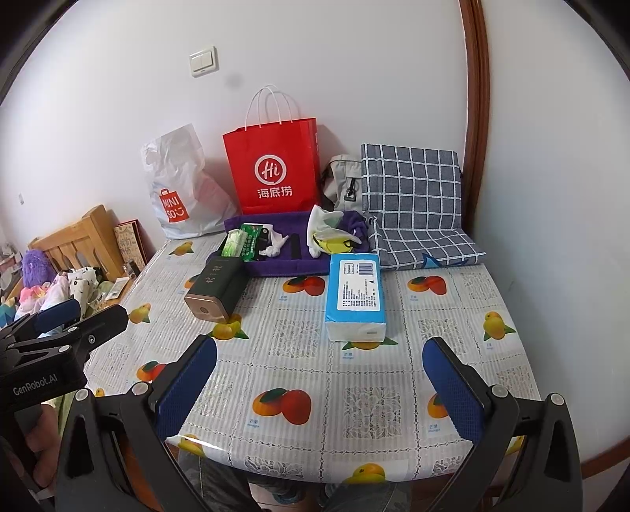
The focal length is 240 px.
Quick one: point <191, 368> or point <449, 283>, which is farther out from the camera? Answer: point <449, 283>
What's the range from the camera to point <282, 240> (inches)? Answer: 22.7 inches
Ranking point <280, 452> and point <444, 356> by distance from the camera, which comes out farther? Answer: point <280, 452>
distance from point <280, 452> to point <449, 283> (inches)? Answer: 16.9 inches
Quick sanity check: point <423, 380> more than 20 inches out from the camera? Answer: no
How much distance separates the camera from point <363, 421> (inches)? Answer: 10.8 inches
